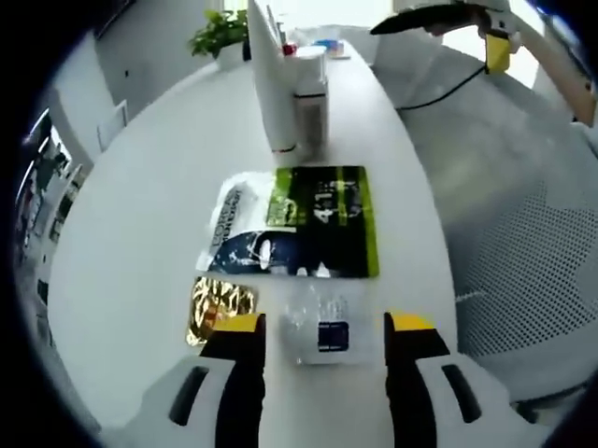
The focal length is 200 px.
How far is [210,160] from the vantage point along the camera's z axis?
0.774ft

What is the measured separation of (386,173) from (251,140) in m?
0.19

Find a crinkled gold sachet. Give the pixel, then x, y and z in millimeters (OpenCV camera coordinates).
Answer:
[218,309], at (-82, 66, 139)

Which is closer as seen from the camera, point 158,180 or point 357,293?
point 357,293

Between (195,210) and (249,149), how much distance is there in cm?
10.6

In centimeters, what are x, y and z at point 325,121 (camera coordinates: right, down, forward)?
(0.8, -10.5, 17.3)

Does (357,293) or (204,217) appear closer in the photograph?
(357,293)

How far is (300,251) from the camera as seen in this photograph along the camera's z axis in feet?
0.52

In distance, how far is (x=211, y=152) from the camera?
24.5cm

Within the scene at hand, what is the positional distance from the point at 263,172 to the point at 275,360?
186mm

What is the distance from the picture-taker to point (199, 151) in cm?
25.1

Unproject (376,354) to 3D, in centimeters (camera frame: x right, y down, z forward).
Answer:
(4.2, 9.0, 11.9)

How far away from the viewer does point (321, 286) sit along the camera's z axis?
0.15 m

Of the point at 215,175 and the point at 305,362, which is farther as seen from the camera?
the point at 215,175

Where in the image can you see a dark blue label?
(325, 326)

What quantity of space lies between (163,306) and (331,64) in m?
0.71

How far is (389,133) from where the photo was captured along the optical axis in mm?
242

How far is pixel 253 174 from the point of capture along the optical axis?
0.21m

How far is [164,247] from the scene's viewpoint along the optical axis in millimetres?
171
